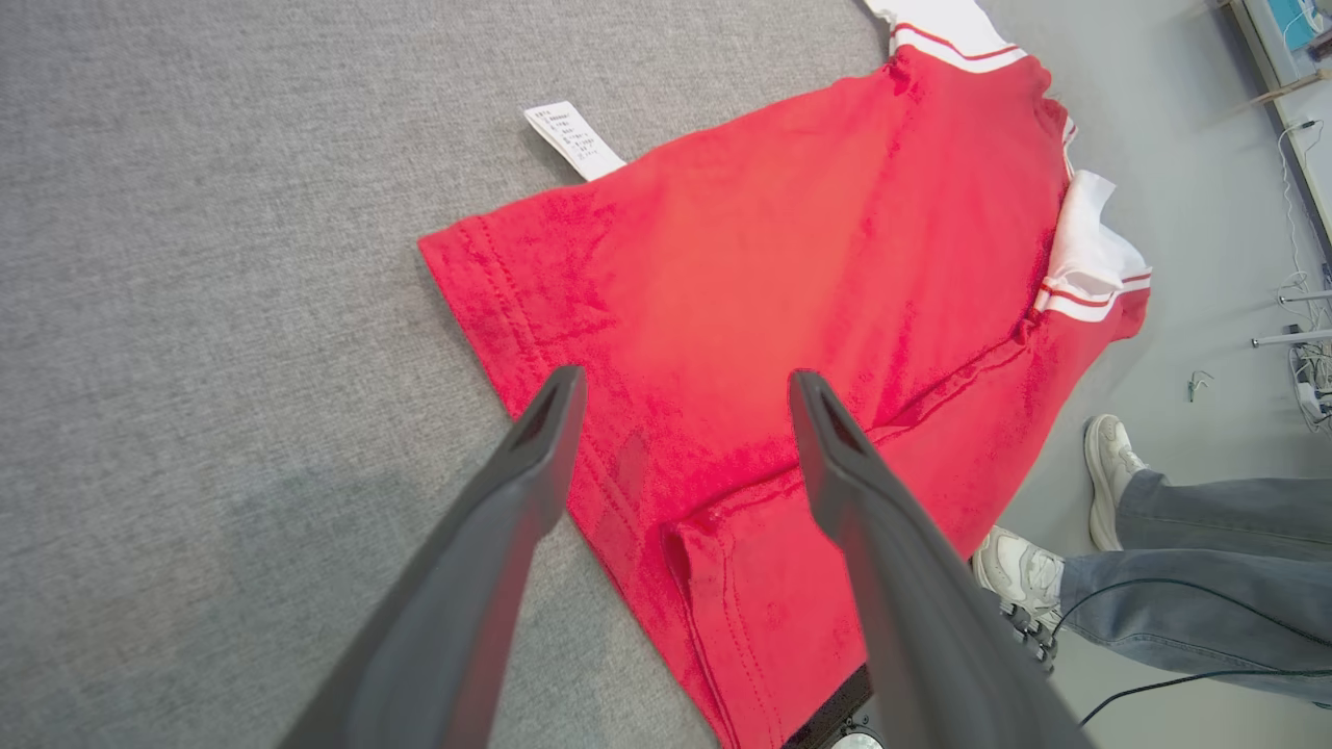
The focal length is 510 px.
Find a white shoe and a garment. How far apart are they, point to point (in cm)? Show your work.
White shoe: pixel (1015, 568), depth ≈ 79.1 cm
Garment: pixel (825, 237), depth ≈ 21.9 cm
Offset in the image plane ≈ 62.5 cm
Depth offset = 79.1 − 21.9 = 57.2 cm
Distance = √(offset in the image plane² + depth offset²) = √(62.5² + 57.2²) = 84.7 cm
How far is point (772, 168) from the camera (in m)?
0.209
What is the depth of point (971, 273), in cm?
26.8
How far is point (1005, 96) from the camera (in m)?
0.313
